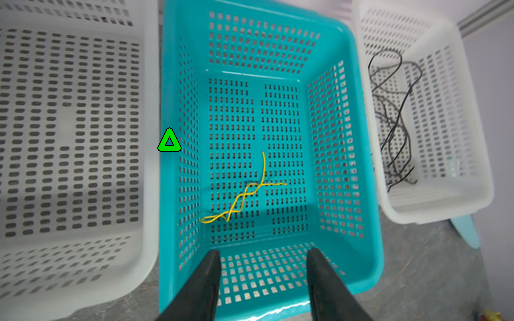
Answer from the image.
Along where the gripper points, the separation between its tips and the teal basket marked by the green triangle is 0.11 m.
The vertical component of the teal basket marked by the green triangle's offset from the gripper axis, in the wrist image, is 0.02 m up.
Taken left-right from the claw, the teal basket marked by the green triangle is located 0.09 m left.
